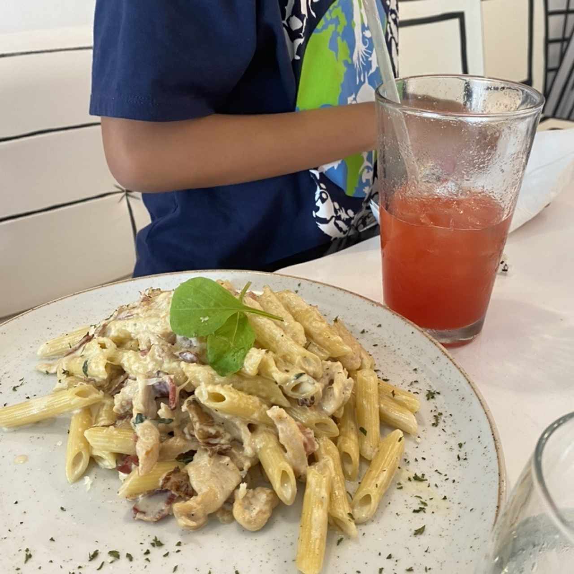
Comparing how far the drinking glass at (449, 193) and the penne pasta at (229, 412) are from the camera, the nearer is the penne pasta.
Along its longest axis, the drinking glass at (449, 193) measures 14.7 cm.
To fit around the drinking glass at (449, 193), the fingers should spread 7.8 cm.
